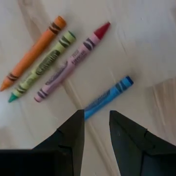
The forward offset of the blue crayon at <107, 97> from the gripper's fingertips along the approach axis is 27 mm.
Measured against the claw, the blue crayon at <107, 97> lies right.
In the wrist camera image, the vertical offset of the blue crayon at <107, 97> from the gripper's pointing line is 4 mm up.
